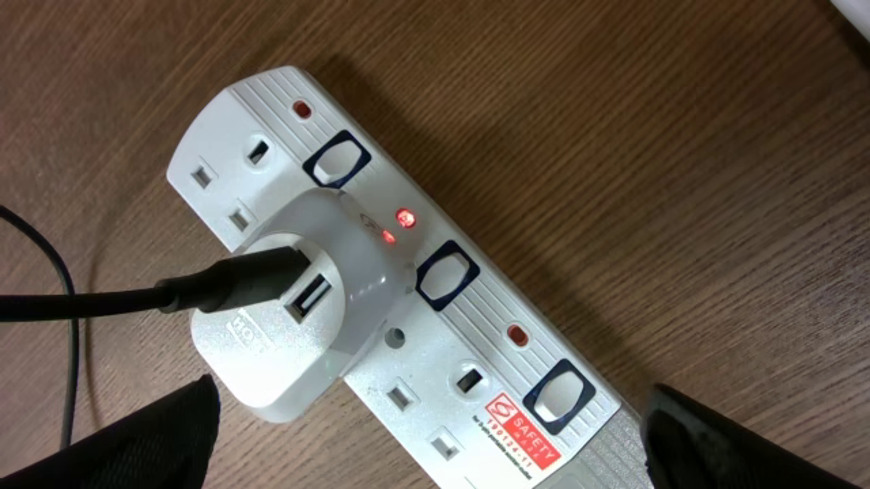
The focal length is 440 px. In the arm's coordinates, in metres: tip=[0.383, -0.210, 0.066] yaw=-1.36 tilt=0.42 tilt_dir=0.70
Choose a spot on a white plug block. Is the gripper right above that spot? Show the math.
White plug block: at (292, 333)
Spot straight below the gripper: (463, 340)
Offset right in the picture ≈ -0.043 m
Offset up in the picture ≈ 0.007 m
Picture right, in the arm's axes = (cos(yaw), sin(yaw)) = (cos(-1.36), sin(-1.36)) = (0.209, -0.978)
Picture up, in the arm's axes = (-sin(yaw), cos(yaw)) = (0.978, 0.209)
Move = offset right × picture right + offset up × picture up = -0.043 × (0.209, -0.978) + 0.007 × (0.978, 0.209) = (-0.002, 0.044) m
New position = tip + move = (0.383, -0.210) + (-0.002, 0.044) = (0.381, -0.166) m
Distance to move = √((-0.002)² + 0.044²) = 0.044 m
Lined up (within 0.02 m)? 0.044 ≥ 0.02, so no
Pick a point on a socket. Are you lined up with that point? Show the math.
Socket: at (449, 313)
Spot straight below the gripper: (463, 340)
Offset right in the picture ≈ -0.004 m
Offset up in the picture ≈ 0.008 m
Picture right, in the arm's axes = (cos(yaw), sin(yaw)) = (cos(-1.36), sin(-1.36)) = (0.209, -0.978)
Picture up, in the arm's axes = (-sin(yaw), cos(yaw)) = (0.978, 0.209)
Move = offset right × picture right + offset up × picture up = -0.004 × (0.209, -0.978) + 0.008 × (0.978, 0.209) = (0.007, 0.006) m
New position = tip + move = (0.383, -0.210) + (0.007, 0.006) = (0.390, -0.204) m
Distance to move = √(0.007² + 0.006²) = 0.009 m
Lined up (within 0.02 m)? 0.009 < 0.02, so yes
